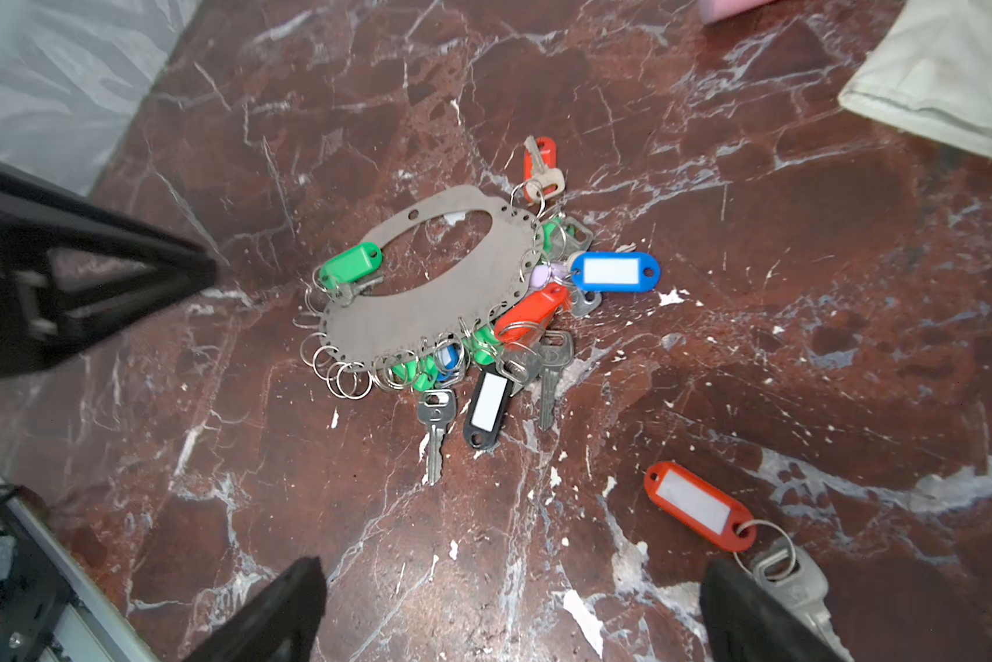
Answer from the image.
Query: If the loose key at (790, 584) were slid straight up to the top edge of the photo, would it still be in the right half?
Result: yes
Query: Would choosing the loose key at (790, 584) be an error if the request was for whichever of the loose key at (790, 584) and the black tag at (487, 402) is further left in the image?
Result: yes
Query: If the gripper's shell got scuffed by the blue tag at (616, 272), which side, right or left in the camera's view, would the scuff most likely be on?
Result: right
